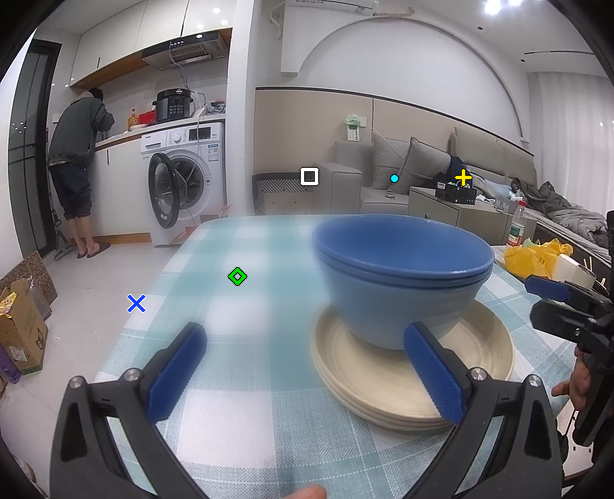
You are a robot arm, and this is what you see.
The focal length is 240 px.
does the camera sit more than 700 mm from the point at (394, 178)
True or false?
true

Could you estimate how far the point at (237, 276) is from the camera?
361 mm

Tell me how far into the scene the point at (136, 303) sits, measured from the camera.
949 mm

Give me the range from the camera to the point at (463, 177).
1403 mm

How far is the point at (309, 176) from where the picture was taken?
1984 mm

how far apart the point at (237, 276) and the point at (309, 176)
1782 mm

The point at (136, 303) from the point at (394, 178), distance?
1920 mm

